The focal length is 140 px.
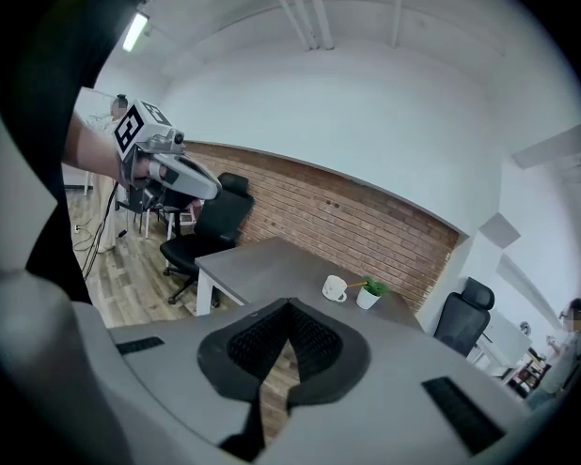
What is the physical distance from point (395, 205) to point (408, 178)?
0.23 meters

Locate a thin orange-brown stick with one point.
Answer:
(355, 285)

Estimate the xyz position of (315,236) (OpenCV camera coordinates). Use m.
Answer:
(0.204, 0.031, 1.152)

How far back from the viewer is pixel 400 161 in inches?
29.67

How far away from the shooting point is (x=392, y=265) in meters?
0.96

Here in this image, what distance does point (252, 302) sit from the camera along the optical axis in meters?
0.45

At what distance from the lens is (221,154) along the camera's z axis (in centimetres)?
143.3

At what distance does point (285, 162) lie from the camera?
117.8 cm

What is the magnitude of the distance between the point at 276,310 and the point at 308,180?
3.774 feet

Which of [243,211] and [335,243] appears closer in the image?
[335,243]

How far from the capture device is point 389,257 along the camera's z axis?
3.152 feet

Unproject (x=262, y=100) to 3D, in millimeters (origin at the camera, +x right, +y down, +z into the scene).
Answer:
(-270, -1266, 1049)

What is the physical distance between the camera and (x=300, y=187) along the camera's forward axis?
115.7cm

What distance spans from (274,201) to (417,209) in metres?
1.19

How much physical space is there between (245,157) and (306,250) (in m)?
1.10

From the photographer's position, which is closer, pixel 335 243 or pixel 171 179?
pixel 171 179

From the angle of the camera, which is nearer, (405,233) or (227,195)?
(405,233)

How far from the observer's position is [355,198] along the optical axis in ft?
3.33
